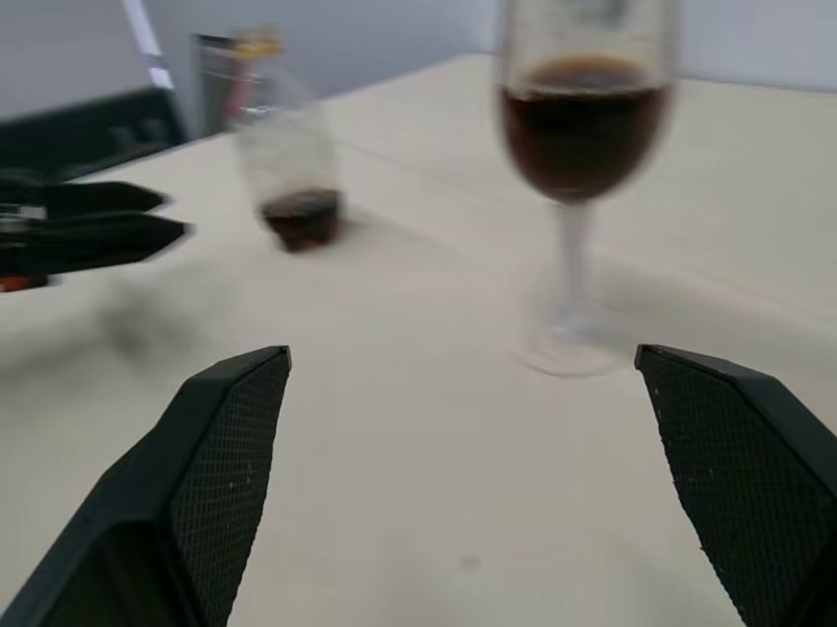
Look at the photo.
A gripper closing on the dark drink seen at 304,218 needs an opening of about five centimetres.
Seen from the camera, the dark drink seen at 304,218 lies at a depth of thirty-nine centimetres.
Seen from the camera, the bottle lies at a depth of thirty-six centimetres.
